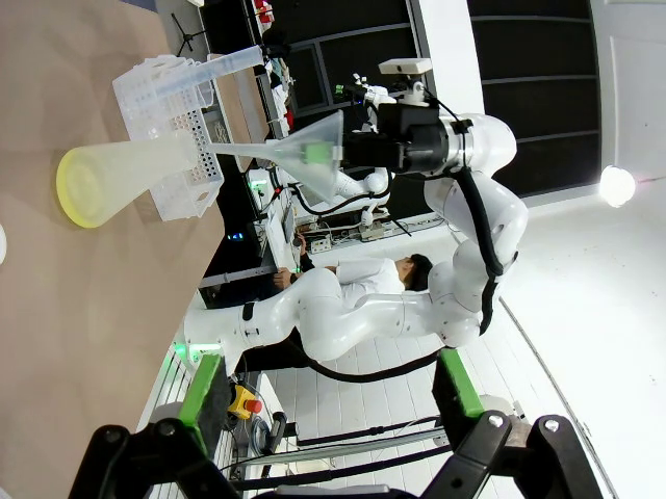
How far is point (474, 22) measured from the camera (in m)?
3.91

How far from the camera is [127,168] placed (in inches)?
14.25

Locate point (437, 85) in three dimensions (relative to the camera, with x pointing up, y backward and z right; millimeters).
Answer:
(2143, -4275, 1328)

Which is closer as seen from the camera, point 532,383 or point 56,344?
point 56,344

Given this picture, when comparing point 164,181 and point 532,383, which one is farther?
point 532,383

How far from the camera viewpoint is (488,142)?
491 mm

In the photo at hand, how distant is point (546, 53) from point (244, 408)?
5.54 m

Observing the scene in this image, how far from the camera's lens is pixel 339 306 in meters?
0.85

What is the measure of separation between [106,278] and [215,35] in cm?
465.1

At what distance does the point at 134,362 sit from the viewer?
0.44 m

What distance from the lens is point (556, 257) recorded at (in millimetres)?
3921

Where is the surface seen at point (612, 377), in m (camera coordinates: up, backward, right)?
(-1.019, -2.409, 2.348)

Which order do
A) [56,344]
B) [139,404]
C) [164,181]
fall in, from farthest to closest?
[164,181] > [139,404] > [56,344]

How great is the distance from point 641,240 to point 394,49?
409.3cm

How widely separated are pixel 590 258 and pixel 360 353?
2.96 meters

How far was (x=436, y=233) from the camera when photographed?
5172mm

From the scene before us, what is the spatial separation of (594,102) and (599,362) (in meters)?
4.13

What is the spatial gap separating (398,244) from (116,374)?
15.917ft

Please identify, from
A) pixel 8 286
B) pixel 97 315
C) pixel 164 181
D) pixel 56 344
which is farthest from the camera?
pixel 164 181

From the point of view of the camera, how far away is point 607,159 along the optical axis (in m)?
4.79

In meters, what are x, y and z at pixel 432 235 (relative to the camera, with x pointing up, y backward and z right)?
(0.292, -5.162, 1.412)

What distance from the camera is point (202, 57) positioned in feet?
12.51

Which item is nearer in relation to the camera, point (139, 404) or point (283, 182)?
point (139, 404)
